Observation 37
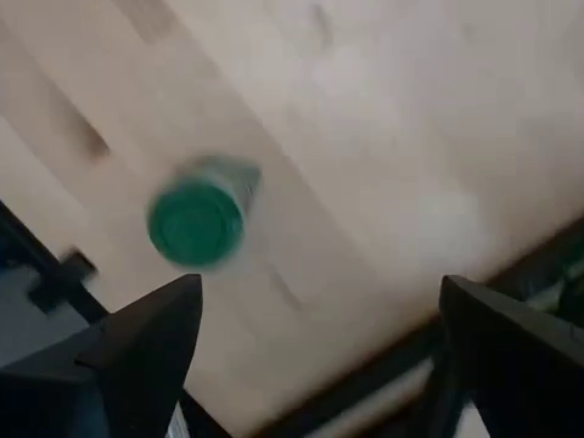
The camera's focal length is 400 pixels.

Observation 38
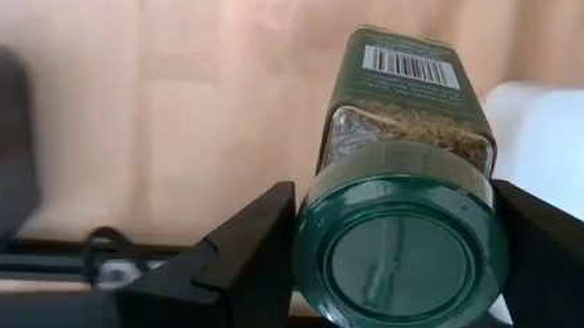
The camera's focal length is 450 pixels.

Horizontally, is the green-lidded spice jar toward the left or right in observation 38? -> Right.
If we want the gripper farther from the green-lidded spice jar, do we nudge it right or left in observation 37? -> Right.
